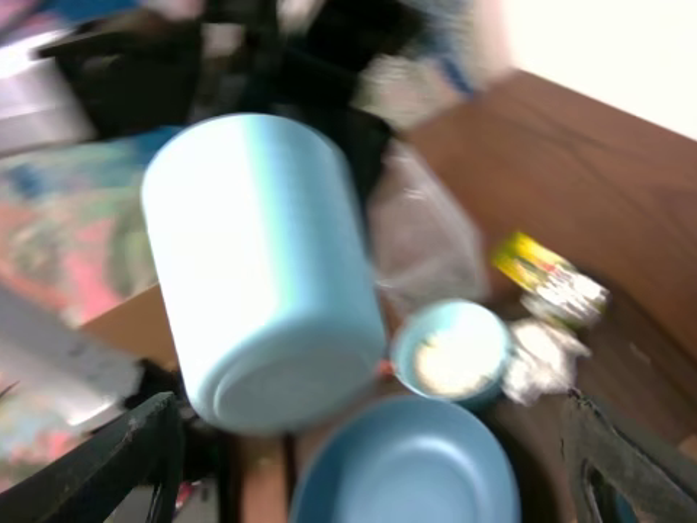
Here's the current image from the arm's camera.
The approach-axis offset between the TCP and the bowl at (459, 317) is 379 mm.
The side of the gripper that the bowl at (459, 317) is on is the right.
